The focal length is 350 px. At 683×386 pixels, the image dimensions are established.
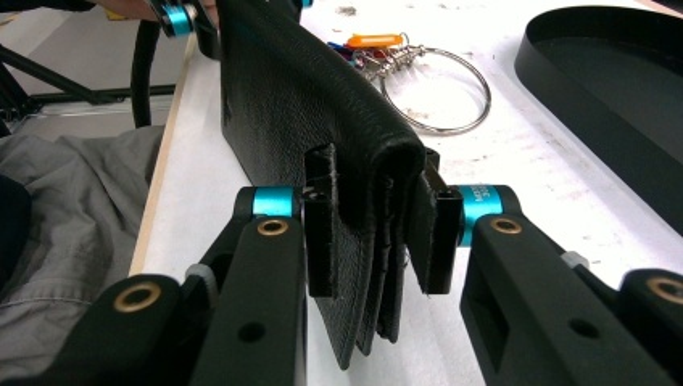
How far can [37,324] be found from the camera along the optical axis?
0.797 feet

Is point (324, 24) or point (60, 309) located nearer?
point (60, 309)

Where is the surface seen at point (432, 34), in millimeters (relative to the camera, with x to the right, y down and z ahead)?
(94, -163, 356)

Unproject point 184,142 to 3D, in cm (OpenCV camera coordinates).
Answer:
(-11.0, -3.6, 24.5)

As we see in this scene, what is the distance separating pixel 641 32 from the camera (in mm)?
316

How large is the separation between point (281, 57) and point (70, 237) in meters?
0.273

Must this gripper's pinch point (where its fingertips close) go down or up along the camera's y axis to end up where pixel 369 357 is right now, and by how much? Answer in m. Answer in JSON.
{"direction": "down", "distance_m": 0.060}

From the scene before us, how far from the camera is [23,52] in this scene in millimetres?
1694

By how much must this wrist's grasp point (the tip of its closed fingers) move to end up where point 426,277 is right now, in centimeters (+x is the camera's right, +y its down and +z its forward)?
(1.3, 1.3, -2.3)

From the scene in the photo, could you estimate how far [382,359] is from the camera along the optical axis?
14.4 cm

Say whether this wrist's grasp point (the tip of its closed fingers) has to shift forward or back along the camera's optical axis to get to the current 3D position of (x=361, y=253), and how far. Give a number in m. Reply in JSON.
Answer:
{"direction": "back", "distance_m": 0.018}

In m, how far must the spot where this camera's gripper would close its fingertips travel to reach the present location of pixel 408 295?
0.068

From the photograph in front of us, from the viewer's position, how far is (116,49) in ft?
5.758

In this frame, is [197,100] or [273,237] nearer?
[273,237]

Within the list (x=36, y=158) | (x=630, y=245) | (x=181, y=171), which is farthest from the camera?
(x=36, y=158)

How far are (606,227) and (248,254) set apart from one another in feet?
0.658

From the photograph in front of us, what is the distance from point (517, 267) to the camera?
2.48 inches

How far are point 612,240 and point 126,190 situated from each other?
38.5 cm

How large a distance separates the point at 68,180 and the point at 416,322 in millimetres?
335

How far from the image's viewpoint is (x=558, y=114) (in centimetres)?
25.2

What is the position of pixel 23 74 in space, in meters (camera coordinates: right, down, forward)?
(-1.357, -0.510, 1.487)

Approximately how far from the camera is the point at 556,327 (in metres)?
0.050

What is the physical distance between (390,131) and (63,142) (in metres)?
0.425

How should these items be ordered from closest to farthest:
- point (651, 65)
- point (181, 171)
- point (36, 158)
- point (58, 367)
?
point (58, 367) → point (181, 171) → point (651, 65) → point (36, 158)

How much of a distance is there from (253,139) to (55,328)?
0.207m

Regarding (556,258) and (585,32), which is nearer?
(556,258)

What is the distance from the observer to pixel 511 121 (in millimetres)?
253
